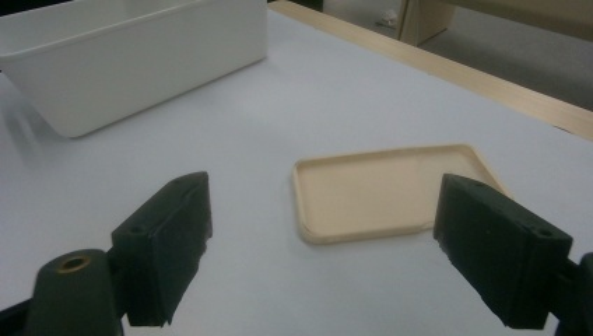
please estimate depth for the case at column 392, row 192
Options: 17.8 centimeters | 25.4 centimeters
25.4 centimeters

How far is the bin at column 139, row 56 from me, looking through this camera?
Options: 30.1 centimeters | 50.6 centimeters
30.1 centimeters

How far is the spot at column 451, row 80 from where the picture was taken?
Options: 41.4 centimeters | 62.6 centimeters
41.4 centimeters

